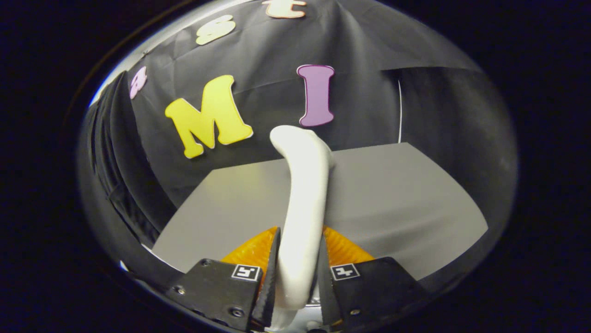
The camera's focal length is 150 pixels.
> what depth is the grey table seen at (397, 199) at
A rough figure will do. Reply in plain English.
The distance from the camera to the grey table seen at (397, 199) is 0.16 meters.
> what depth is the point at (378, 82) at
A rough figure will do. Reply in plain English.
The distance from the camera to the point at (378, 82) is 0.40 meters.
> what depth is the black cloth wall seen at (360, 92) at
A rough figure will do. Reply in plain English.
The distance from the camera to the black cloth wall seen at (360, 92) is 0.46 meters.
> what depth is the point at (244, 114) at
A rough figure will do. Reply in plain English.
The distance from the camera to the point at (244, 114) is 0.50 meters.
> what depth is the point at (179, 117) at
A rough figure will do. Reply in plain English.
The distance from the camera to the point at (179, 117) is 0.42 meters.
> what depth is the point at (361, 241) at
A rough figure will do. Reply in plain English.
The distance from the camera to the point at (361, 241) is 0.12 meters.
